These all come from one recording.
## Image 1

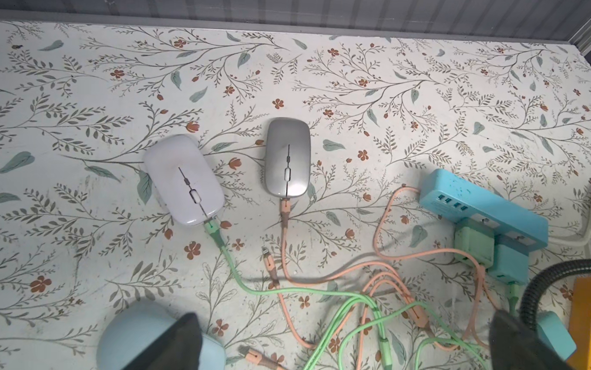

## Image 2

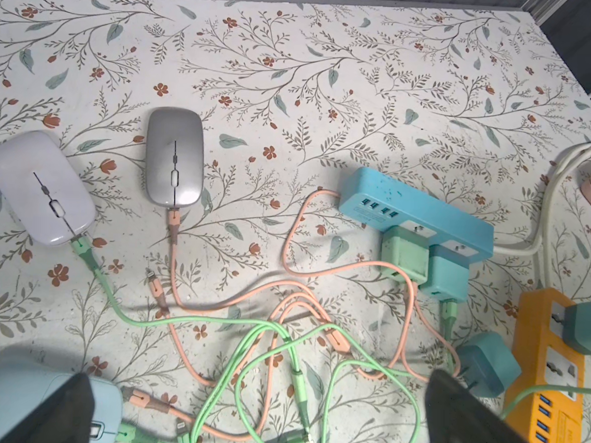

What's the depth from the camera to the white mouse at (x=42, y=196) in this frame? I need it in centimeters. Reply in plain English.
Approximately 26.2 cm.
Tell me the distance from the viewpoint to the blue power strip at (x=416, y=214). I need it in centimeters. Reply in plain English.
Approximately 34.8 cm.
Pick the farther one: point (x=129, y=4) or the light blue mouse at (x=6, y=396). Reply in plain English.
Farther: point (x=129, y=4)
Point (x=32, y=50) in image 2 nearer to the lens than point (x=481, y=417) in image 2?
no
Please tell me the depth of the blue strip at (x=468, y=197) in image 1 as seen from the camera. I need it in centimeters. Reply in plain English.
Depth: 32.7 cm.
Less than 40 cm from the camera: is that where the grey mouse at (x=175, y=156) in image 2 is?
yes
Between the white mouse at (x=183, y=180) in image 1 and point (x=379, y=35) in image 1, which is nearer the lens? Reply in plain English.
The white mouse at (x=183, y=180) in image 1 is closest.
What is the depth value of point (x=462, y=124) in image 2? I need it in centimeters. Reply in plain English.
Close to 50.2 cm.
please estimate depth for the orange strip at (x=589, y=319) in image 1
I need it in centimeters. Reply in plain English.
Maybe 29.9 cm.
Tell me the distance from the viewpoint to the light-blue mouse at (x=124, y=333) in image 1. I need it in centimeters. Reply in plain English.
I'd say 28.6 cm.
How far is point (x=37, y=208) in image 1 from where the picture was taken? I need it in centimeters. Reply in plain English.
Looks like 34.9 cm.
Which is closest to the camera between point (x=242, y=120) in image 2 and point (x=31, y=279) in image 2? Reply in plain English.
That's point (x=31, y=279) in image 2.
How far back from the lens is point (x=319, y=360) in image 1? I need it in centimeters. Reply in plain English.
30.3 cm or so.
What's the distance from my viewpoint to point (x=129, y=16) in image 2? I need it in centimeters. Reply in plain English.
Its depth is about 38.3 cm.
